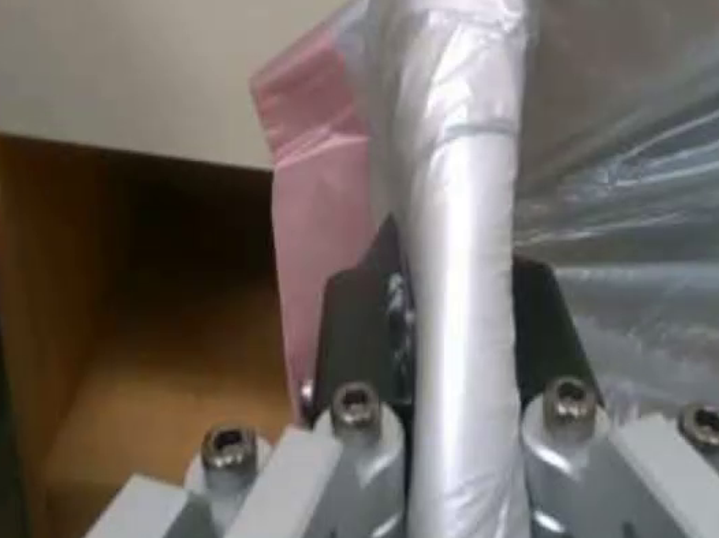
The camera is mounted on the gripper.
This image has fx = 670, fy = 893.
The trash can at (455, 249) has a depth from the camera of 4in.
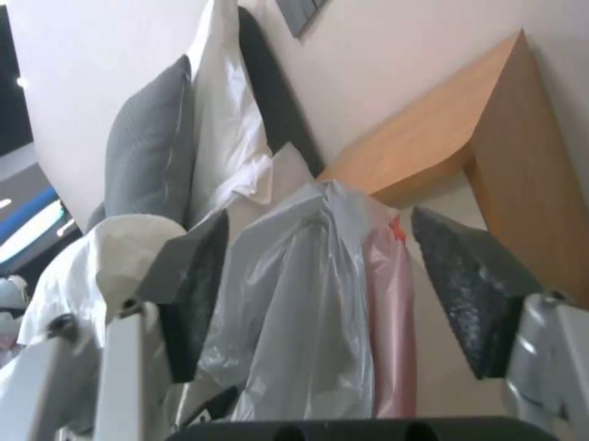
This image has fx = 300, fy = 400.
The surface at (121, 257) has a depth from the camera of 13in.
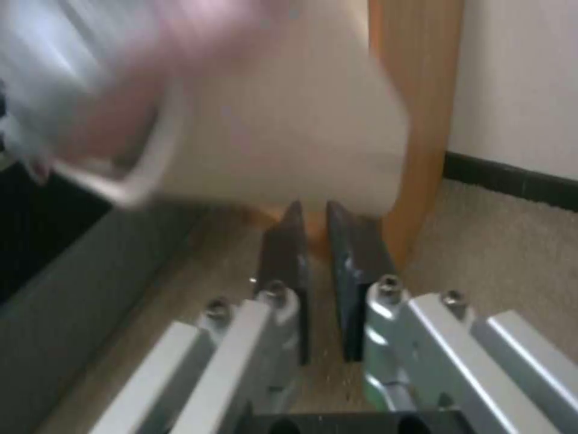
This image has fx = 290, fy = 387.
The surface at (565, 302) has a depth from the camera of 20in.
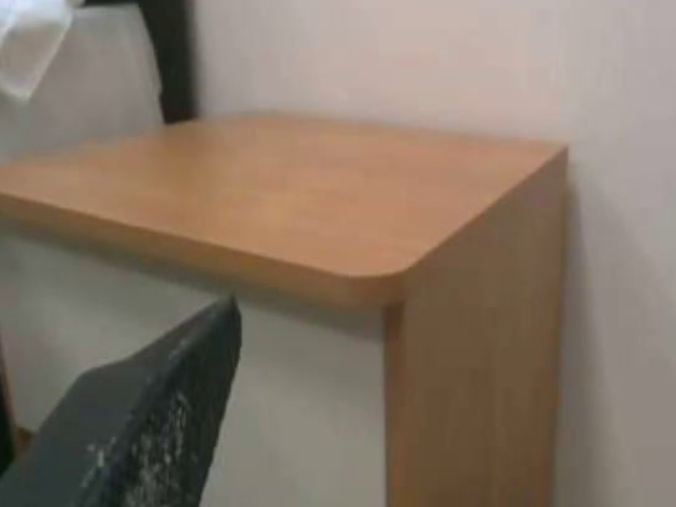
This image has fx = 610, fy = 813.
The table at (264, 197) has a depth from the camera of 17in.
